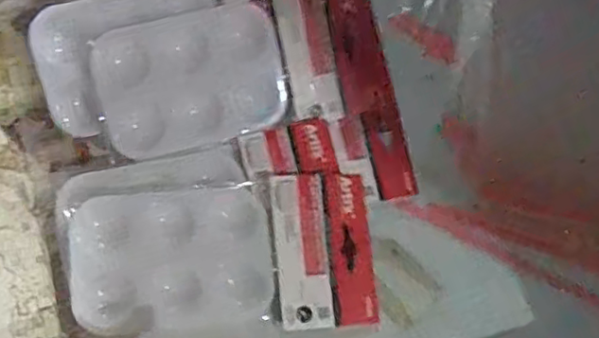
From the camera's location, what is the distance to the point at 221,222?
1.271 feet

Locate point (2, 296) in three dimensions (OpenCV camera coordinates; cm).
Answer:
(-18.8, 8.1, 36.2)

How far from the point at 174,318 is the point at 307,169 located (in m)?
0.133

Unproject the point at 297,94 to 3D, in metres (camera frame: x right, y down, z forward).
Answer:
(-0.002, -0.052, 0.431)

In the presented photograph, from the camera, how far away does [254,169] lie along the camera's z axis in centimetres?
40.7

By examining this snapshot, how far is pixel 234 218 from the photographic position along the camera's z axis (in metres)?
0.390

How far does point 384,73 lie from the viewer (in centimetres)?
45.2

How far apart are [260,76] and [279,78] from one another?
0.014m

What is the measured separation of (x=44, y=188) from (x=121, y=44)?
112mm

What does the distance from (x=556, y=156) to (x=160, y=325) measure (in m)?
0.321

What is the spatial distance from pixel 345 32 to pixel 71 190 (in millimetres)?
218

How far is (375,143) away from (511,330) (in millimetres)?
155

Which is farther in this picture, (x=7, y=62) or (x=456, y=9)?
(x=456, y=9)

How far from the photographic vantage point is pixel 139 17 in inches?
15.42

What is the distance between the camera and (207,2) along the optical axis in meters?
0.405

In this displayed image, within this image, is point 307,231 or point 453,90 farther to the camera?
point 453,90

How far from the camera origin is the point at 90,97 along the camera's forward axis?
0.396 metres

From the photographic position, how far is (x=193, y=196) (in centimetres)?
38.9

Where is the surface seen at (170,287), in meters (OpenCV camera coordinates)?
(-0.080, 0.074, 0.368)

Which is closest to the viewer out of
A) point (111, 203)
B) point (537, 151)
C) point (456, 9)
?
point (111, 203)

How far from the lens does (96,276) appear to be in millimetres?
358

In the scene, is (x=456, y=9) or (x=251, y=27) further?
(x=456, y=9)

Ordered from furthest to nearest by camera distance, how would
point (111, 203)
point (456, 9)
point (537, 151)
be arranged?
point (456, 9) > point (537, 151) > point (111, 203)
